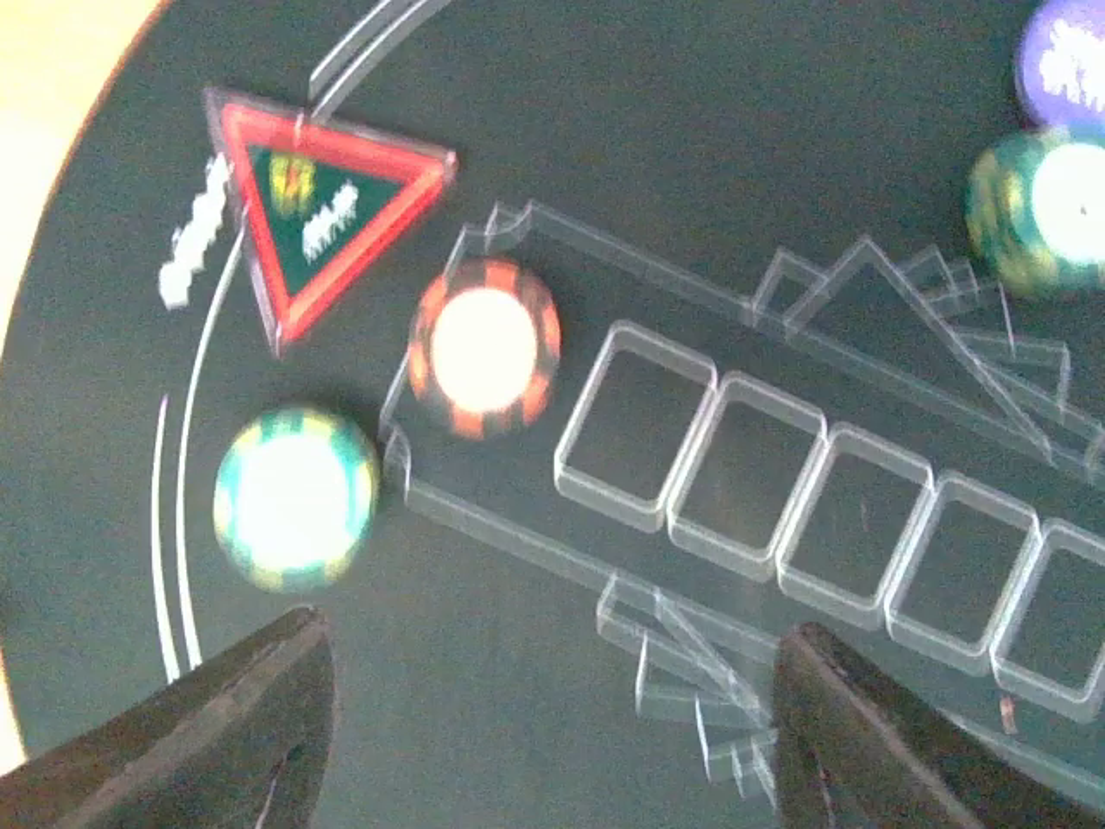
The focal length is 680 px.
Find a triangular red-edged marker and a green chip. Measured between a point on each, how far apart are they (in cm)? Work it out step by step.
Triangular red-edged marker: at (328, 190), depth ≈ 18.6 cm
Green chip: at (297, 482), depth ≈ 17.2 cm
Gap across the image ≈ 7.9 cm
Depth gap = 18.6 - 17.2 = 1.4 cm
Straight-line distance = √(gap across the image² + depth gap²) = √(7.9² + 1.4²) = 8.0 cm
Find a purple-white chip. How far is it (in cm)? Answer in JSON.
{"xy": [1060, 59], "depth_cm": 19.0}
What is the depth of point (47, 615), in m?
0.187
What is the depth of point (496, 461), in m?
0.191
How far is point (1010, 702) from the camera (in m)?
0.198
